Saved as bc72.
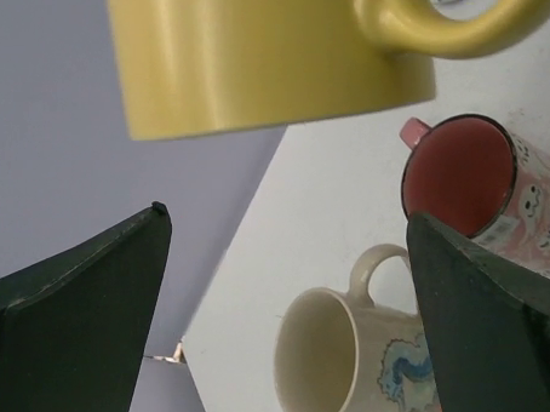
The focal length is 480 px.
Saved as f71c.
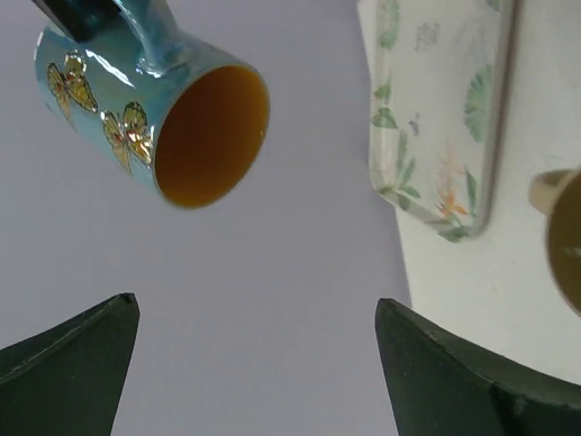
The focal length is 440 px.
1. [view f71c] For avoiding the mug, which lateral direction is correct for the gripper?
Right.
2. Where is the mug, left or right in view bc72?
Right.
